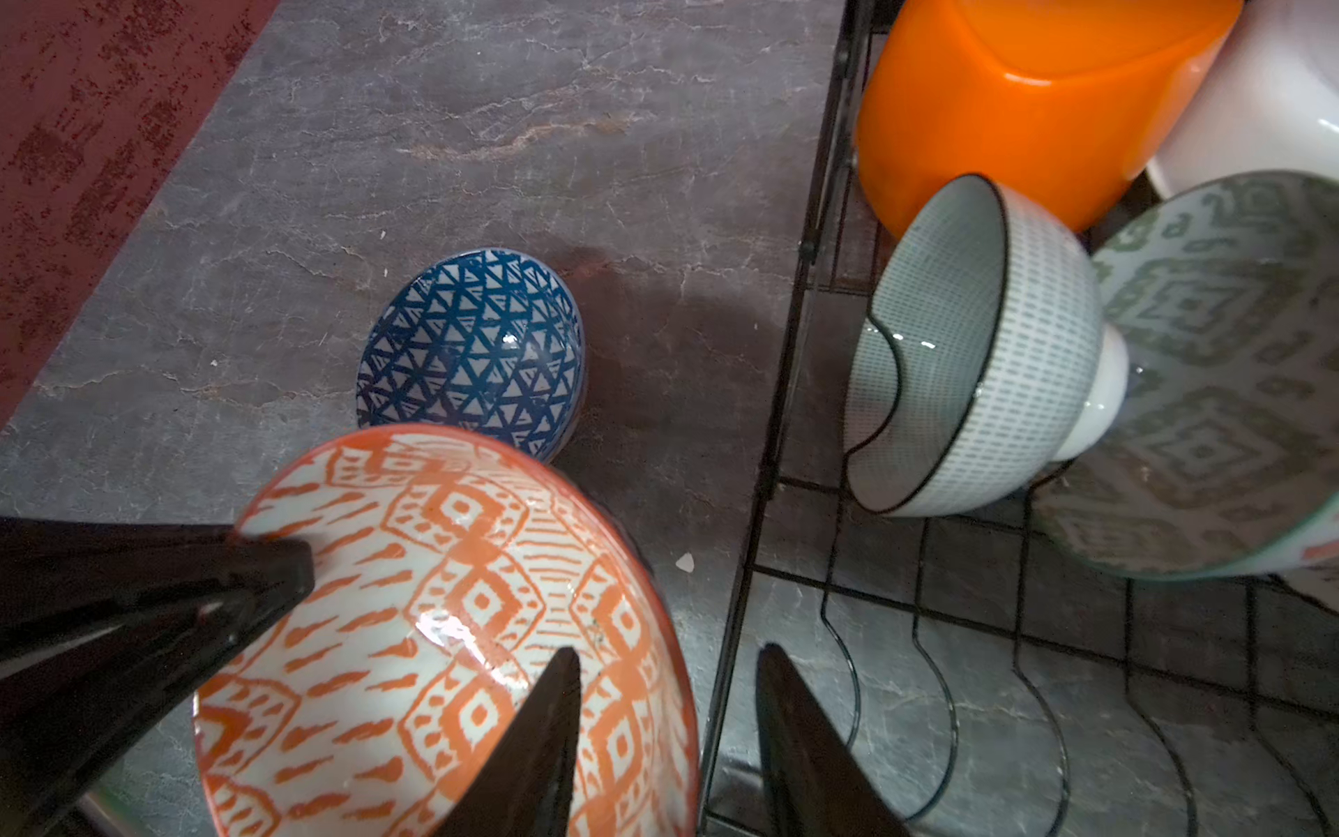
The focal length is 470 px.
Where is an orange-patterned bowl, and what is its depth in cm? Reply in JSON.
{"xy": [1034, 94], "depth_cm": 15.2}
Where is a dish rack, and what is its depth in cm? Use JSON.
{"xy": [1146, 678], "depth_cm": 18.6}
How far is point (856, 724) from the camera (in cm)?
19.8
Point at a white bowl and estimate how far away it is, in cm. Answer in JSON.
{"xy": [978, 393], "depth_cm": 11.9}
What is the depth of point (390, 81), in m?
0.36
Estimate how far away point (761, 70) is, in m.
0.30
